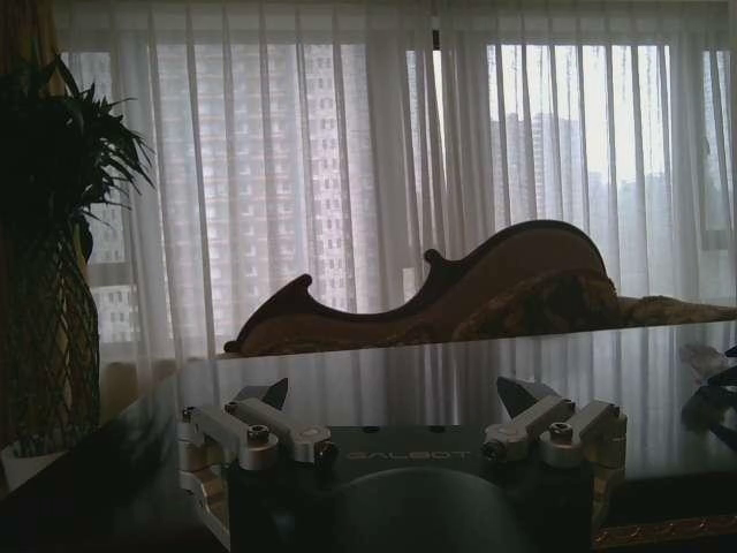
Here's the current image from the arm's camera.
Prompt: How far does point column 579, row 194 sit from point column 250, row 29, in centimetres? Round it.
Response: 205 cm.

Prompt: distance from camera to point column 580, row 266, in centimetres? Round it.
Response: 178 cm.

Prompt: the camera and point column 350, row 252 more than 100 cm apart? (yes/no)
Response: Yes.

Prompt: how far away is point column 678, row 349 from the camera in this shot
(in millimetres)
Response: 575 mm.

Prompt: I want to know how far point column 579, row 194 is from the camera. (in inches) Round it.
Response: 104 in.

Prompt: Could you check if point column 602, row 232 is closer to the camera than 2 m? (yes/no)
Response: No.

